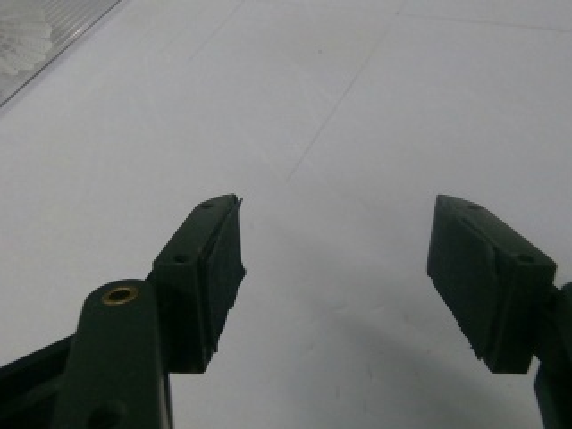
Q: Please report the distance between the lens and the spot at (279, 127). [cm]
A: 20.7
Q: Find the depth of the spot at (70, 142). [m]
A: 0.250
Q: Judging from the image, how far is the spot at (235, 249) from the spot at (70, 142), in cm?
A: 20.5
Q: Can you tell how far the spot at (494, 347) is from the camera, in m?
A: 0.074
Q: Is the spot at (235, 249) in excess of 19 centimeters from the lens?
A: no
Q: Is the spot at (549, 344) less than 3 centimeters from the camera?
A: no
